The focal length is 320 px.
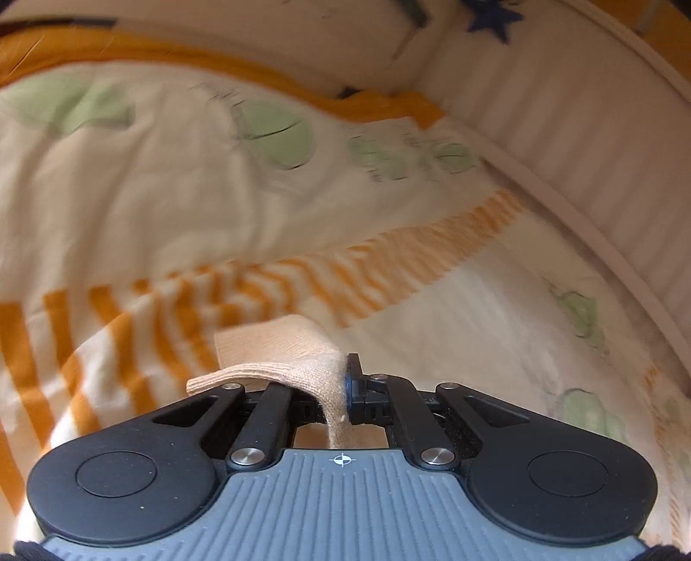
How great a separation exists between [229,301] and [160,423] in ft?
0.486

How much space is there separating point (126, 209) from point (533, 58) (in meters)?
1.271

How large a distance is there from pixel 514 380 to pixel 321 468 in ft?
1.184

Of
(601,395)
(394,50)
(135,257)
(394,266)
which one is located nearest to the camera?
(135,257)

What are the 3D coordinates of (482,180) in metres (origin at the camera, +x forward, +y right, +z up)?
(0.874, 0.425, 0.331)

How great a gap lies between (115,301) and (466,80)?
1.226 meters

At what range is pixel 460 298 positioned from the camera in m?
0.425

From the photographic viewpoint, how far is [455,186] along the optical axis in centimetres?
83.3

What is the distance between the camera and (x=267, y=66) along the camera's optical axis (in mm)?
535

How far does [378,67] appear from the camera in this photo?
81.6 cm

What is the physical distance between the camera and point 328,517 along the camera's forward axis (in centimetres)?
4.4

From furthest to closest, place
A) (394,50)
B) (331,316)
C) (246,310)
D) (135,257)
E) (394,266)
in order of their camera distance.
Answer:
(394,50) → (394,266) → (331,316) → (246,310) → (135,257)

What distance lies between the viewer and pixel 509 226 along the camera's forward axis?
82.5 centimetres

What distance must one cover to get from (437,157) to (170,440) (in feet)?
3.253

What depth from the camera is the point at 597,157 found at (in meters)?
0.780

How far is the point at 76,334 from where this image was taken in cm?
12.0

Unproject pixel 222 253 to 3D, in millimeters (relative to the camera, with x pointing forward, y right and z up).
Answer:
(237, -92, 28)

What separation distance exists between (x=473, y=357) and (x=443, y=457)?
11.93 inches

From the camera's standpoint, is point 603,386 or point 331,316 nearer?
point 331,316

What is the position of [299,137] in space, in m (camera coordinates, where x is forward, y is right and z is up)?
(0.385, -0.054, 0.198)

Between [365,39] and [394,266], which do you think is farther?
[365,39]

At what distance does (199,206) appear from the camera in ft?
0.762

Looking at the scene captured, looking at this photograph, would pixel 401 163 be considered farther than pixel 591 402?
Yes
